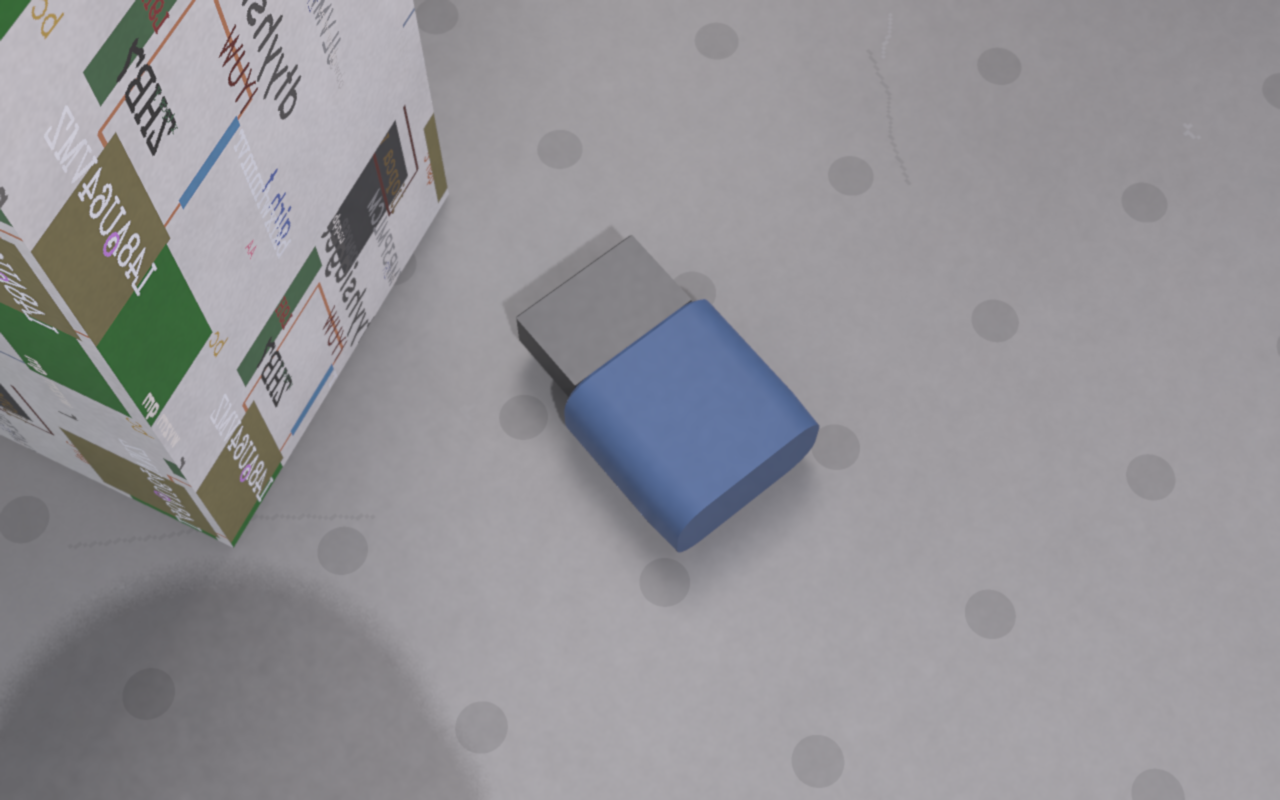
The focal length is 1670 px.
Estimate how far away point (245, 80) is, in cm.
18.1
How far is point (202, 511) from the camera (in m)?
0.225
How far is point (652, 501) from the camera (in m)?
0.229
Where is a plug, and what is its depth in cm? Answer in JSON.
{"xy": [665, 393], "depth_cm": 23.2}
